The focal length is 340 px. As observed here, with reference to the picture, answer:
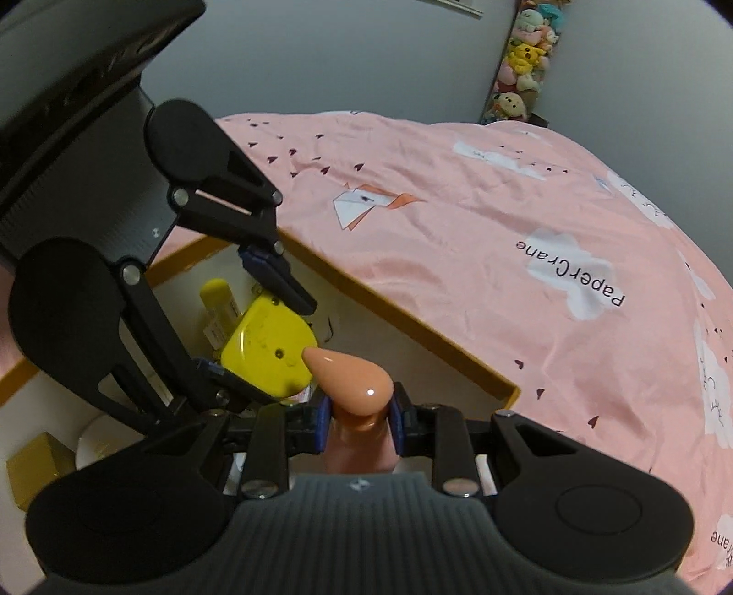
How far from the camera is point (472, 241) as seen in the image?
15.92 inches

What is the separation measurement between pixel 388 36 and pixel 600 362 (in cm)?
142.1

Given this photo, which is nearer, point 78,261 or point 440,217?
point 78,261

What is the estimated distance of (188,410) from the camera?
115 millimetres

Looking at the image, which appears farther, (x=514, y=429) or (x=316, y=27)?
(x=316, y=27)

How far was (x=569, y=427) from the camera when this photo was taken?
25.1 cm

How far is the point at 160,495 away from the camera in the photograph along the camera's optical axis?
4.8 cm

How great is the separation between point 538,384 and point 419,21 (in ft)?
5.04

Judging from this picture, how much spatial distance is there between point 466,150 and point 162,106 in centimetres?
56.1

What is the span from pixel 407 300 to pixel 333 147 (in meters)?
0.32

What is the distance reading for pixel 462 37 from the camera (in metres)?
1.24

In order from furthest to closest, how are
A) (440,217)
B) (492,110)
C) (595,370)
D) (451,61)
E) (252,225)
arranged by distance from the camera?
(492,110) → (451,61) → (440,217) → (595,370) → (252,225)

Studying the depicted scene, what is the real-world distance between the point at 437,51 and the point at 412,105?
0.32 meters

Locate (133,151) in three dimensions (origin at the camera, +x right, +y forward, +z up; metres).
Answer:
(-0.081, 0.095, 0.056)

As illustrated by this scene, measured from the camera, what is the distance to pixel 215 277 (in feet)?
0.77

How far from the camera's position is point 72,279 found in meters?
0.08

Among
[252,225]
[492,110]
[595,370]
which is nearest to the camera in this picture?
[252,225]

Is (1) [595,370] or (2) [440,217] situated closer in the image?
(1) [595,370]

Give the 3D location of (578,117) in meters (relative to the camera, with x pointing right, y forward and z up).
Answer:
(1.147, 1.342, 1.004)

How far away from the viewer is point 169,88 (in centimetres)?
83.1

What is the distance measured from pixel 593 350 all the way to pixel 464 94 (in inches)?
68.18

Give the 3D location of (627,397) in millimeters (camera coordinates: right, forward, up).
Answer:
(273, 268, -91)

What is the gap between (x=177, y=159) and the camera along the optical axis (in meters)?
0.11
